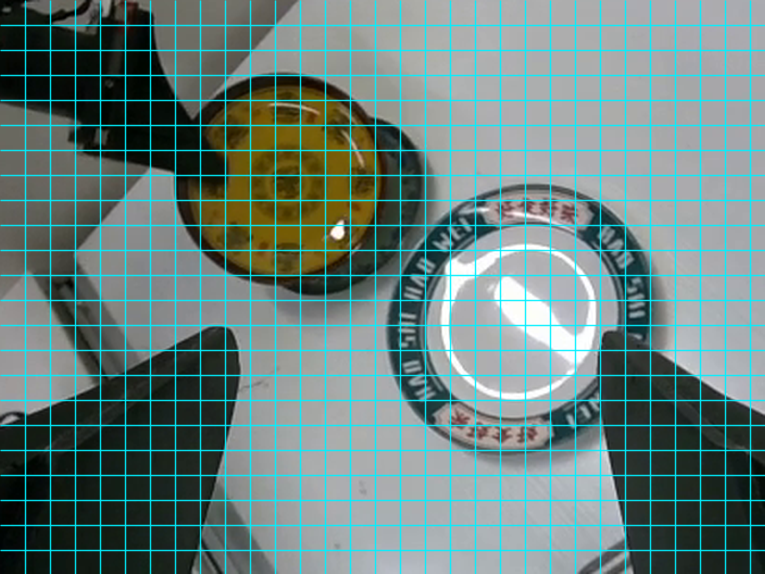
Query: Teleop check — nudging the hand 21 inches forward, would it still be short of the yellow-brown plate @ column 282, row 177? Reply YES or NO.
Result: NO
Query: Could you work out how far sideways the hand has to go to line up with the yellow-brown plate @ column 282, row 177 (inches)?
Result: 4.4 inches to the left
